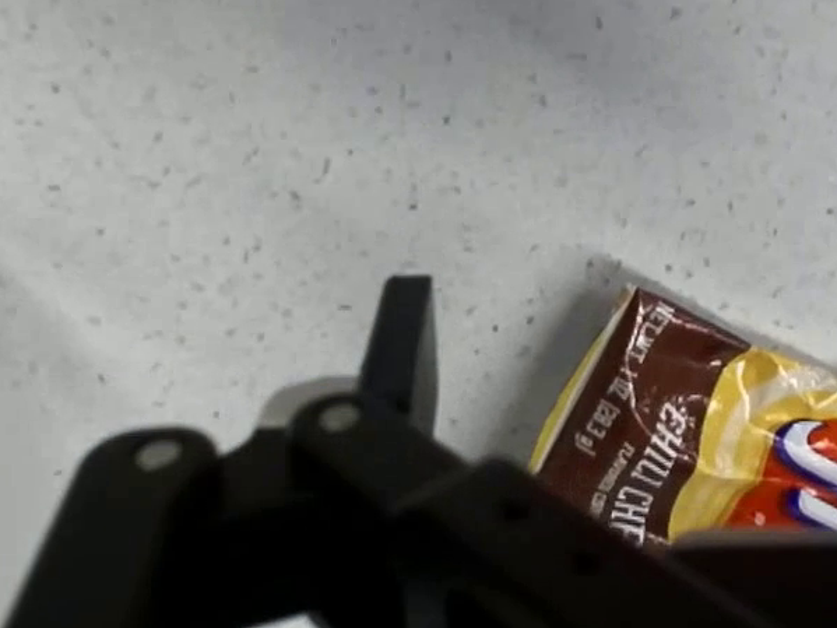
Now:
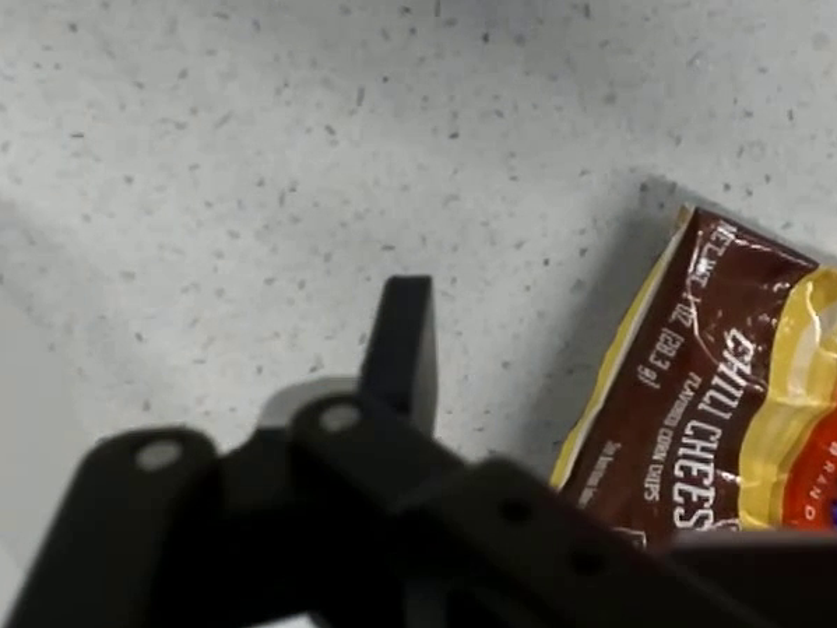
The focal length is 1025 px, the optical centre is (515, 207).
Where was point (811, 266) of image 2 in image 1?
[743, 347]
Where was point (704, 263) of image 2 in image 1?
[643, 340]
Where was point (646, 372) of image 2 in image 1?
[583, 439]
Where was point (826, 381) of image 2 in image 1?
[753, 456]
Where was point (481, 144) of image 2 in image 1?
[438, 217]
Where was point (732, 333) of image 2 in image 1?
[666, 407]
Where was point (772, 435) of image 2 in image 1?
[700, 503]
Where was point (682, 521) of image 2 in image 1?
hidden
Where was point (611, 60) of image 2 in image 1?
[564, 147]
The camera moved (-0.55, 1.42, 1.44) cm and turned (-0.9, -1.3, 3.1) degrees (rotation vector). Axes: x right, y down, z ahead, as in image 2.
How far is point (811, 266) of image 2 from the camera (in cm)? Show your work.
Match in image 1: (743, 347)
Lens distortion: small
Corrected for the turn = (743, 347) rotated by (0.9, 1.3, -3.1) degrees = (774, 318)
Disparity in y = 318 - 266 = 52 px
Pixels from centre = 318 - 207 = 111 px
Depth = (focal length × move down - pixels from centre × move ahead) / disparity = (1025 × 1.42 - 111 × 1.44) / 52 = (1455.5 - 159.84) / 52 = 1295.66 / 52 = 24.9 cm
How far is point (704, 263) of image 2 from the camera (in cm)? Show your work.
Match in image 1: (643, 340)
Lens distortion: small
Corrected for the turn = (643, 340) rotated by (0.9, 1.3, -3.1) degrees = (673, 316)
Disparity in y = 316 - 263 = 53 px
Pixels from centre = 316 - 207 = 109 px
Depth = (focal length × move down - pixels from centre × move ahead) / disparity = (1025 × 1.42 - 109 × 1.44) / 53 = (1455.5 - 156.96) / 53 = 1298.54 / 53 = 24.5 cm
